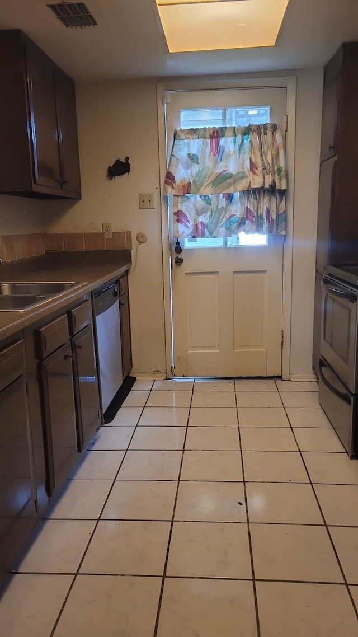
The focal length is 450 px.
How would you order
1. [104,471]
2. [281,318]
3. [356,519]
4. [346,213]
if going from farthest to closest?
[281,318]
[346,213]
[104,471]
[356,519]

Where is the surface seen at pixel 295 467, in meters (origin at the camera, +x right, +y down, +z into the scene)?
(0.56, 0.71, 2.14)

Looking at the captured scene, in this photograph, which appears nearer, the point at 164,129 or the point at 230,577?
the point at 230,577

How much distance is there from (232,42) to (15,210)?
5.28ft

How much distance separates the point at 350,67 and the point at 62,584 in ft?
9.37

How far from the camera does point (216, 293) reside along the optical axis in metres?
3.24

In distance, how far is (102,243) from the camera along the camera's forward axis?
3213mm

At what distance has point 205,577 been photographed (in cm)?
150

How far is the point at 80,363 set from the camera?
6.94 feet

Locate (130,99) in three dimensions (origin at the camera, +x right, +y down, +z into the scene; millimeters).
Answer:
(-331, -1482, 3027)

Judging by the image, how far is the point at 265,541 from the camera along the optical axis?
1.66 meters

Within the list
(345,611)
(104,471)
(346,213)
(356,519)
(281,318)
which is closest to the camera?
(345,611)

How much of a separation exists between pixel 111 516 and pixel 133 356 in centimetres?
164

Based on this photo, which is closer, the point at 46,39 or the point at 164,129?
the point at 46,39

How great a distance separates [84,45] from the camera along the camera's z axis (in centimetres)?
239

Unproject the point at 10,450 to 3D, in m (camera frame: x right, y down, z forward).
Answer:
(-0.53, 0.42, 1.42)

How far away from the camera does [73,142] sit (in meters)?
3.00

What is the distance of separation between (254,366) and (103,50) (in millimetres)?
2245

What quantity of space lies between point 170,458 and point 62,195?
5.60 feet

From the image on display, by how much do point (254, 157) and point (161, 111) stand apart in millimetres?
698

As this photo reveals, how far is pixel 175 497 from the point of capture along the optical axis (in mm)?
1937

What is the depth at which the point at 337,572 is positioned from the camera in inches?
59.1

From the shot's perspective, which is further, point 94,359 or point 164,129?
point 164,129
